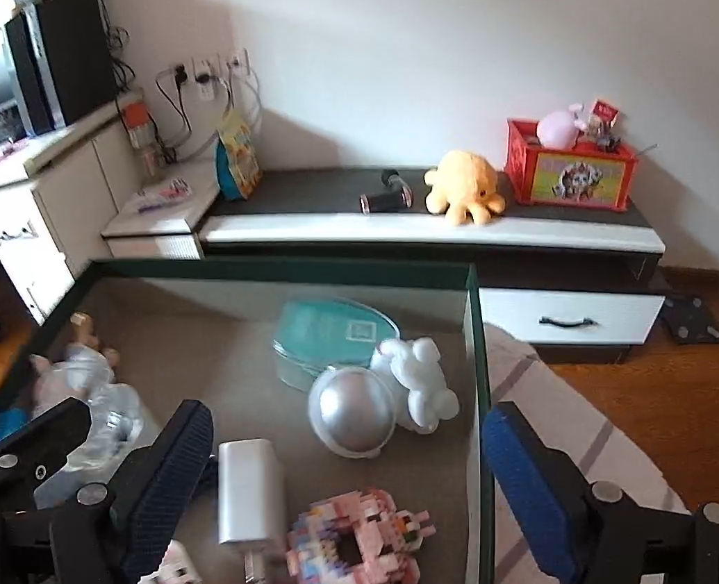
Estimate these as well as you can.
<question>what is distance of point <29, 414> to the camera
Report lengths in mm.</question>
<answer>Roughly 195 mm.</answer>
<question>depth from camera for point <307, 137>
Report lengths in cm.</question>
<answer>Roughly 116.6 cm.</answer>
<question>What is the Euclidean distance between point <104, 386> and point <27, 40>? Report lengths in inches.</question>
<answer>Roughly 42.0 in.</answer>
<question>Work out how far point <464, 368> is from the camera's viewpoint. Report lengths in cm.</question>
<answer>Roughly 24.7 cm.</answer>
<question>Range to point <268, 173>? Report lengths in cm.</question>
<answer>Roughly 120.9 cm.</answer>
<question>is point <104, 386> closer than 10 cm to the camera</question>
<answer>No.</answer>
